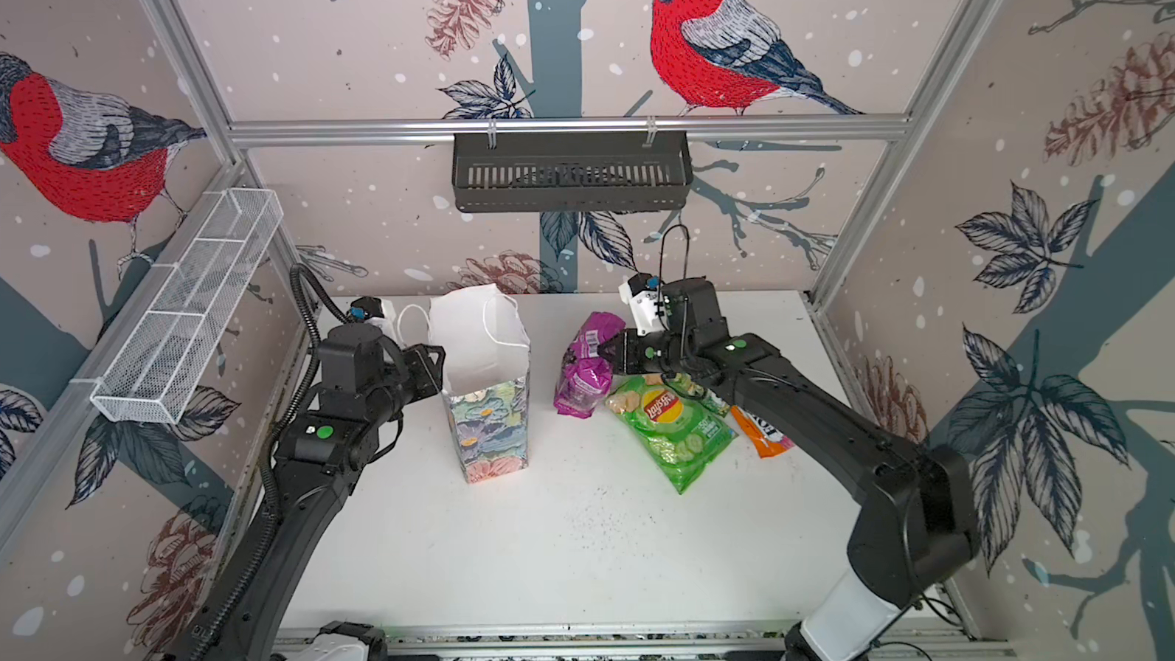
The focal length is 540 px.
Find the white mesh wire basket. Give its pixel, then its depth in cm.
(152, 375), 71.5 cm
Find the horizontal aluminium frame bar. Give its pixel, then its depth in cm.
(240, 125), 94.6 cm
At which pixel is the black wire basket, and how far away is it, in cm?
(522, 171), 108.0 cm
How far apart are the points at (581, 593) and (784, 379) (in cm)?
47.0
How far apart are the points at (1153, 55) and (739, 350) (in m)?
0.52
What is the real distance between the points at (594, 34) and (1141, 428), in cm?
86.6
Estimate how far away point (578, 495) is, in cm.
92.9
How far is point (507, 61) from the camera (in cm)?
89.3
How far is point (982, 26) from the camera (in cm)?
80.3
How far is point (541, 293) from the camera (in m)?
1.26
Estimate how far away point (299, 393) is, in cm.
56.6
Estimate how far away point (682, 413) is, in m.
0.96
